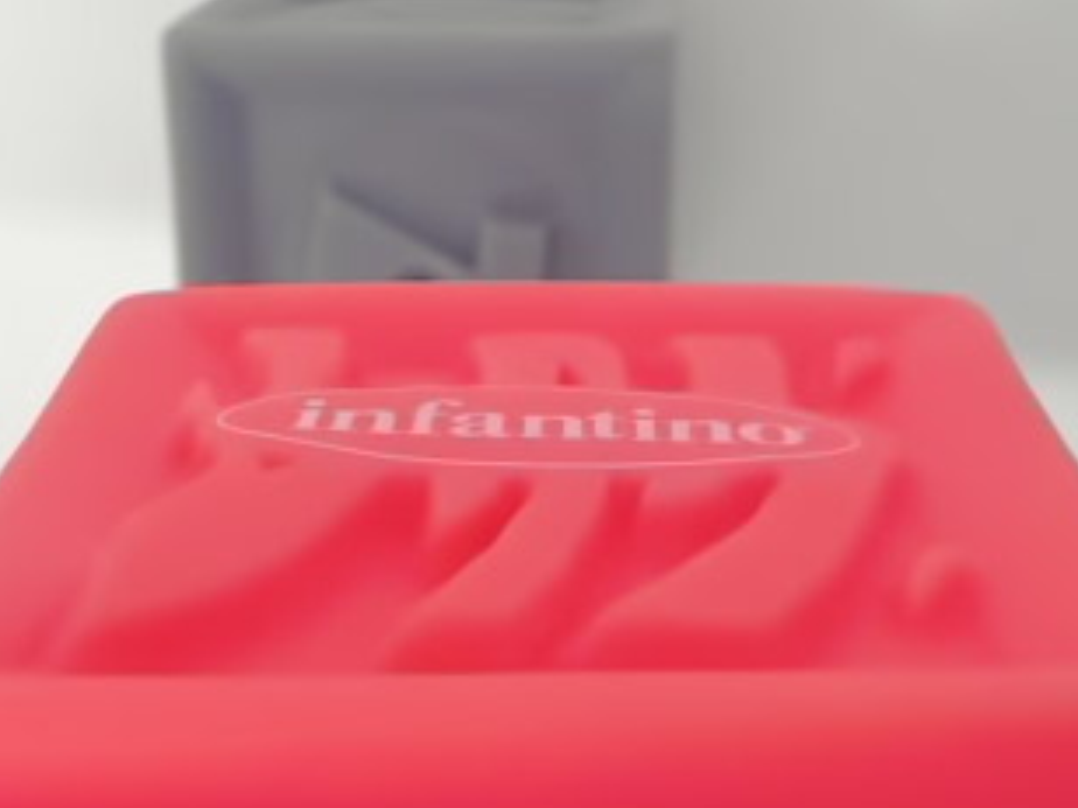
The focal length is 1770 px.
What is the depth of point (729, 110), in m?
0.241
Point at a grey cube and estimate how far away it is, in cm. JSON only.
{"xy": [379, 120], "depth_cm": 19.1}
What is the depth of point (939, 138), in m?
0.242
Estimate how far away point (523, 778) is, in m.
0.067
